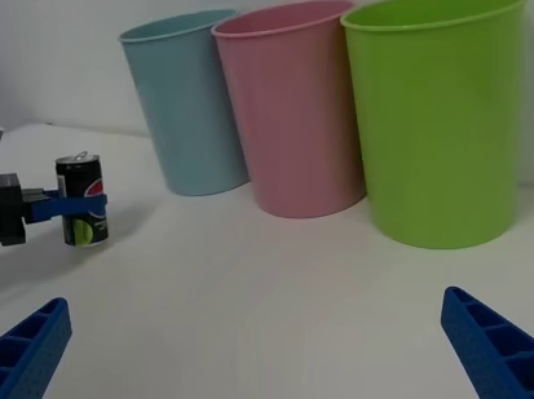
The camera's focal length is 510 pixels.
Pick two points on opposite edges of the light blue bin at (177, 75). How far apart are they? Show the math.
Actual size ≈ 24.9 cm
Opposite edges: (176, 16), (208, 194)
Size in pixels = √((208 - 176)² + (194 - 16)²) = 181 px
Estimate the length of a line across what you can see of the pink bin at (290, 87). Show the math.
Actual size ≈ 25.4 cm
Opposite edges: (280, 5), (317, 216)
Size in pixels = √((317 - 280)² + (216 - 5)²) = 214 px
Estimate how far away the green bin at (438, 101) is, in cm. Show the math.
Actual size ≈ 13.6 cm
Opposite edges: (357, 117), (519, 117)
Size in pixels = 519 - 357 = 162 px
Distance from the camera = focal length · actual size / size in pixels = 510 · 13.6 / 162 = 42.8 cm
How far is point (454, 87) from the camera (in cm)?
39.3
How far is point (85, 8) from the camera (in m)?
0.841
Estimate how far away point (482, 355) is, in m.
0.117
